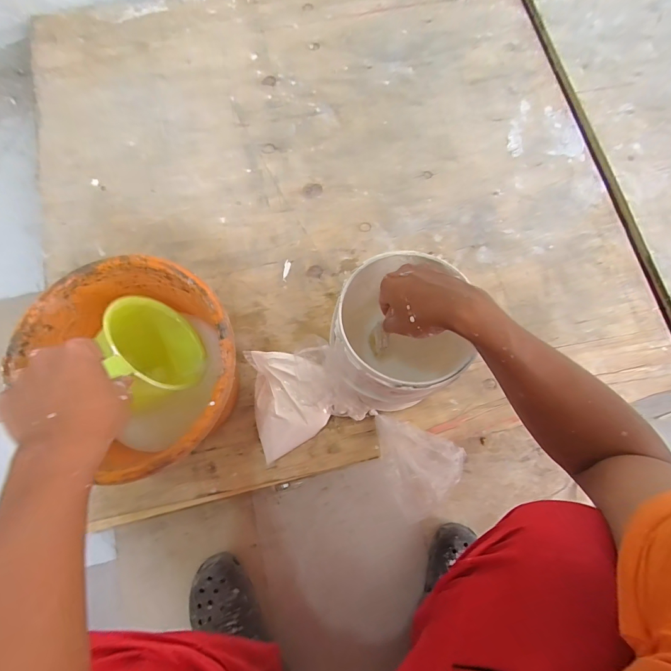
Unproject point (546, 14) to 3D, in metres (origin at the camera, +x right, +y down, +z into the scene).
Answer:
(0.449, -0.676, 0.819)

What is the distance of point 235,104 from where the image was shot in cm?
78.0

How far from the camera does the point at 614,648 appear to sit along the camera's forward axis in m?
0.213

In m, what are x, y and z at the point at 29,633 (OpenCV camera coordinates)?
(-0.174, 0.171, 0.195)

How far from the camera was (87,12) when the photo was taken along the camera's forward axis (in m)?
0.830

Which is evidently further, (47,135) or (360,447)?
(47,135)

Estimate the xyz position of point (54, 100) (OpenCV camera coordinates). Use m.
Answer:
(-0.571, -0.472, 0.777)

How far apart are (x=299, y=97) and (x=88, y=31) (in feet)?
1.551

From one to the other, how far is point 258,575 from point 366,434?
1.011 ft

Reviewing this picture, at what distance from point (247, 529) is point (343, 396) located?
0.982 feet

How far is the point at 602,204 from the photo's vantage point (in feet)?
2.287

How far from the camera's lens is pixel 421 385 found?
41.8 centimetres

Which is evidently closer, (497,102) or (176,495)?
(176,495)

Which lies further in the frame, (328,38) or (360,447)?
(328,38)

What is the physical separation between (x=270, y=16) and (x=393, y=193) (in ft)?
1.642

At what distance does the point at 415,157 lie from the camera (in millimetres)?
740

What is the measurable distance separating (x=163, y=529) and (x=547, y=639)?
0.611 meters

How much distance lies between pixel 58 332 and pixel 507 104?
0.910 metres

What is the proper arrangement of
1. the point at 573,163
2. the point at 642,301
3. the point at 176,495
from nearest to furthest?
the point at 176,495 < the point at 642,301 < the point at 573,163

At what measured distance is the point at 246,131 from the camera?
2.496 ft

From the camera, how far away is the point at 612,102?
74.3 centimetres

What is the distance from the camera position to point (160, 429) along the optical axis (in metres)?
0.550

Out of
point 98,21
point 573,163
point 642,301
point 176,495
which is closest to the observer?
point 176,495
